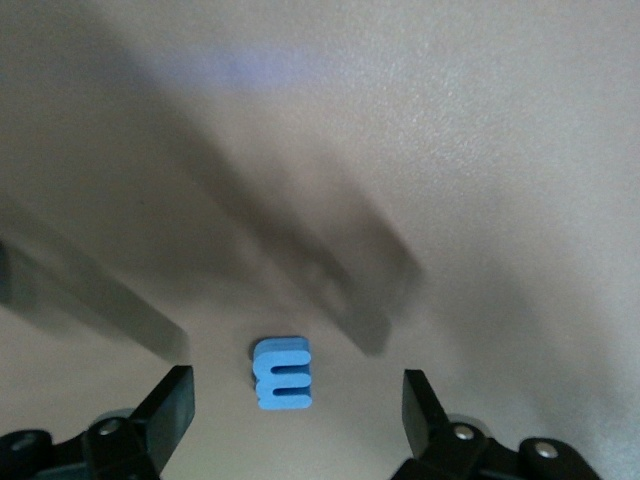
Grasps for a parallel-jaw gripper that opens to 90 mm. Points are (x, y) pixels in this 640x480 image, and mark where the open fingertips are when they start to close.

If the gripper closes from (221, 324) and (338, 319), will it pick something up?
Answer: No

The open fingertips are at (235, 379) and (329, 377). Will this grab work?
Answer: Yes

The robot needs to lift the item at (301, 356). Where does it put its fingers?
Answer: [[229, 375], [335, 368]]

